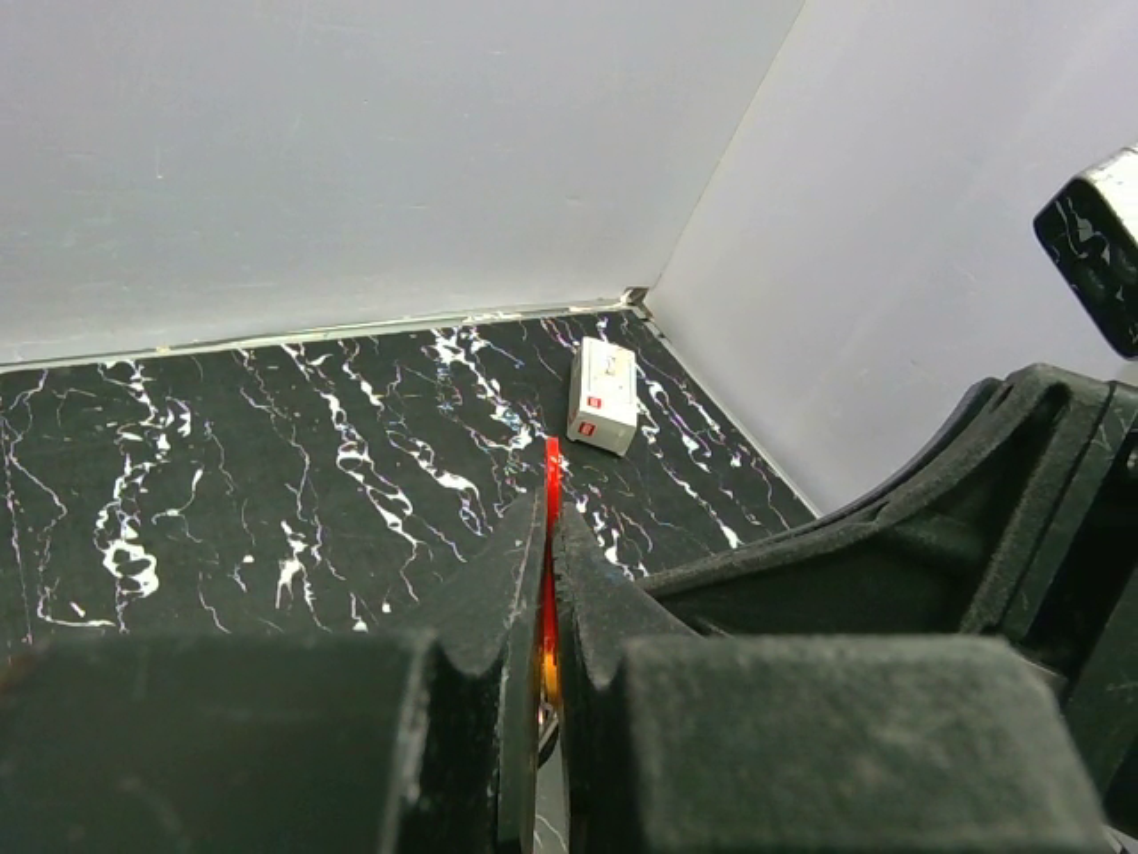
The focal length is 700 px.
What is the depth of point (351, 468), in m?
0.51
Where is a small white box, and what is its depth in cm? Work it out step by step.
Pixel: (601, 390)
Opposite edges: (572, 393), (635, 399)
Size in the image = √((635 - 572)² + (399 - 393)²) = 63 px
True size ≈ 5.8 cm
Depth = focal length · true size / size in the image = 700 · 5.8 / 63 = 64.4 cm
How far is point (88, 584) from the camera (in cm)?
38.8
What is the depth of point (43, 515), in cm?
40.7
